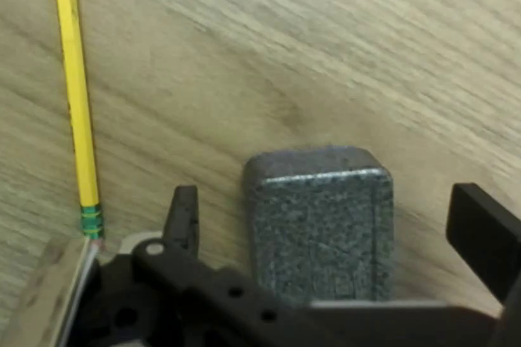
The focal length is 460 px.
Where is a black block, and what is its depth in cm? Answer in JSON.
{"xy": [323, 234], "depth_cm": 17.3}
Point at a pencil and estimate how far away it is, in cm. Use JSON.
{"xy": [76, 82], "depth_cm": 18.0}
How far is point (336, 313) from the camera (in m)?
0.09
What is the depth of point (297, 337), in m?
0.08
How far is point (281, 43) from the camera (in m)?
0.18
